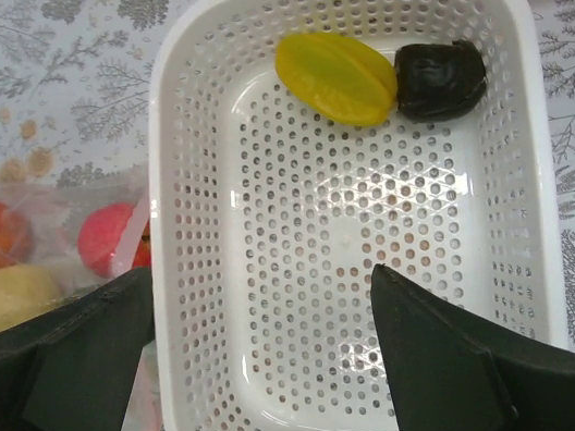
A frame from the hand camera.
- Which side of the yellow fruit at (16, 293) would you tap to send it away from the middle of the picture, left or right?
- right
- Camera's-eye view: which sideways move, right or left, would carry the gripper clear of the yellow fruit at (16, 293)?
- right
